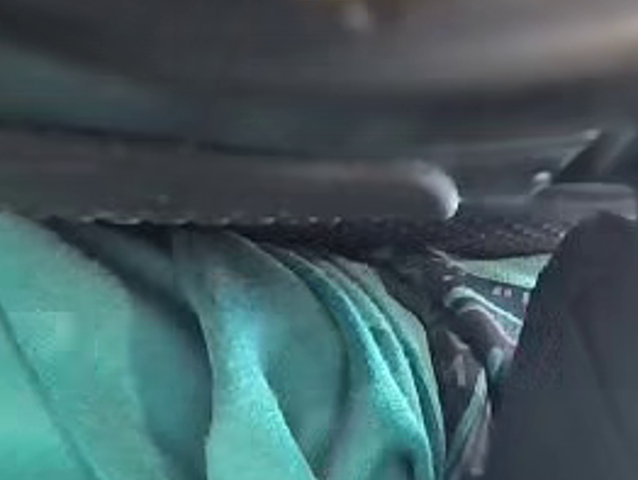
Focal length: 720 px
From the lens, the green cloth at (35, 449) is about 7.6 cm away.
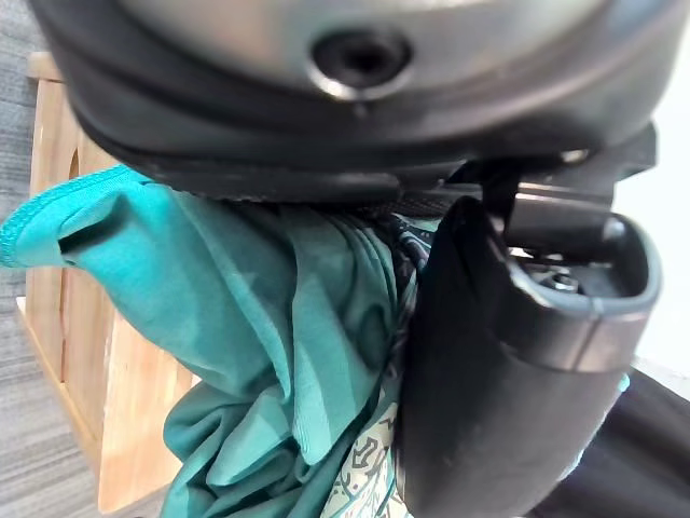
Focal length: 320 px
From the lens, the surface at (571, 462) is about 6.4 cm away.
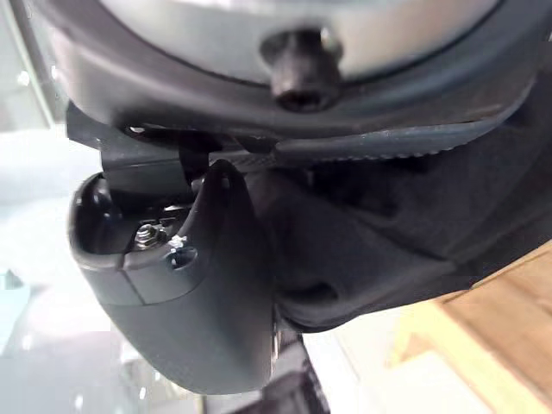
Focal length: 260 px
From the lens, the surface at (320, 143) is about 6.5 cm away.
